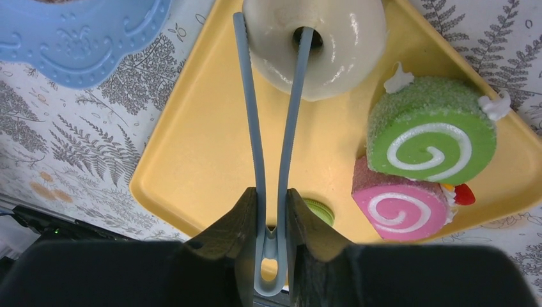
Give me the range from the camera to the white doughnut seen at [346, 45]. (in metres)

0.122 meters.

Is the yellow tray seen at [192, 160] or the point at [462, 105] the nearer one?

The point at [462, 105].

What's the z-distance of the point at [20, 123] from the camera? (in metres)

0.300 meters.

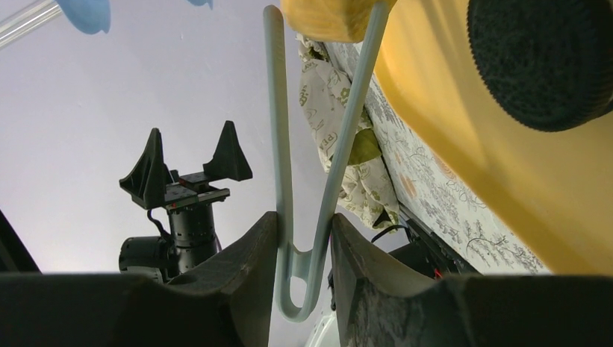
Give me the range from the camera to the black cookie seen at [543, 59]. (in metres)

0.074 meters.

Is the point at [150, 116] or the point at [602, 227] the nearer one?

The point at [602, 227].

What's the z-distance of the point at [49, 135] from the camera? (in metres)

0.790 meters.

